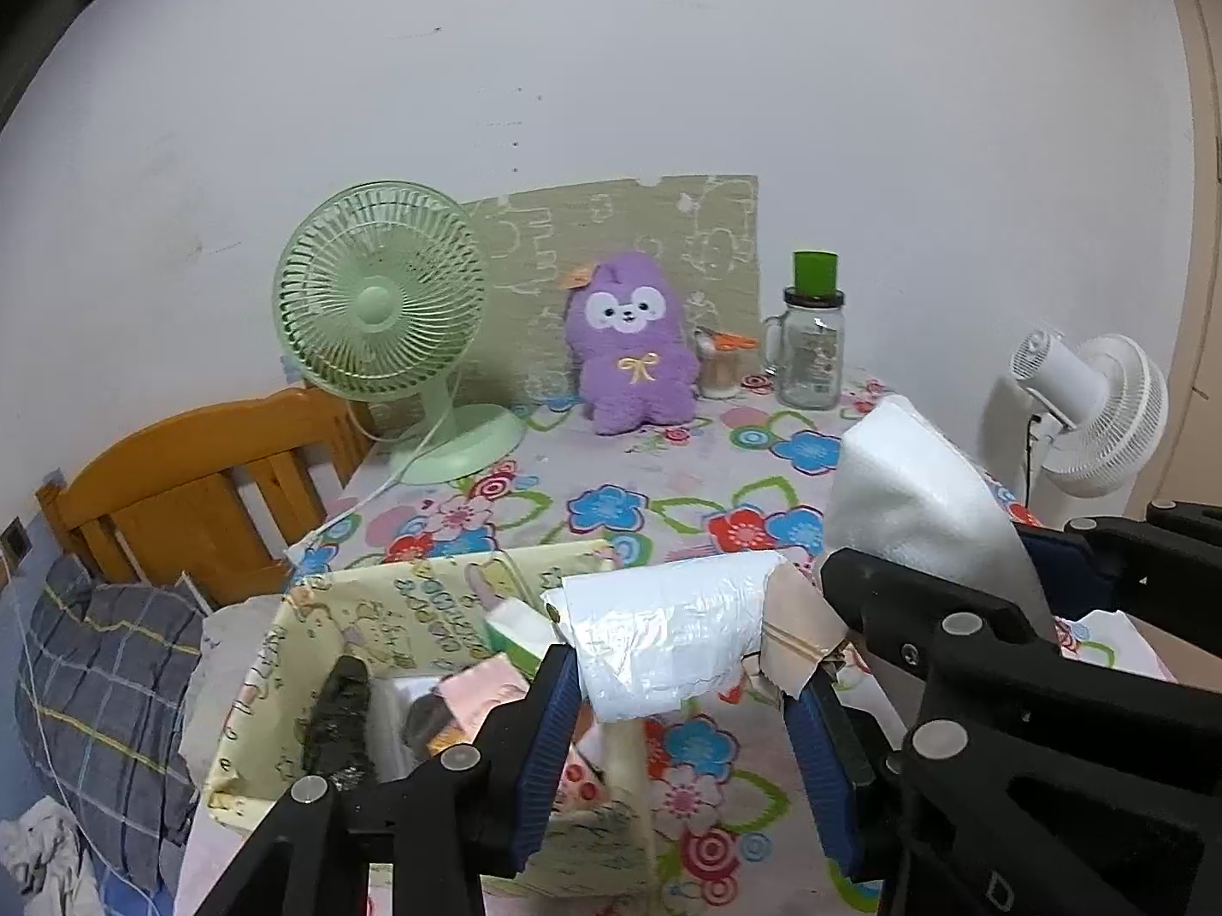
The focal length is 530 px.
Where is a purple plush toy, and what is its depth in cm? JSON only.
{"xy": [639, 354], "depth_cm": 56.0}
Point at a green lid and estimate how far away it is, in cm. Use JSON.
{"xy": [815, 274], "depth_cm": 52.9}
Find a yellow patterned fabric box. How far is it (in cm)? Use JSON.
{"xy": [391, 619], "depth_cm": 27.3}
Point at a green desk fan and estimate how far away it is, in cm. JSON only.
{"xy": [382, 311], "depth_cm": 38.1}
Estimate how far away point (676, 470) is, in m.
0.515
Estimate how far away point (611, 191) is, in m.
0.556
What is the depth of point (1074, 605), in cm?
9.3
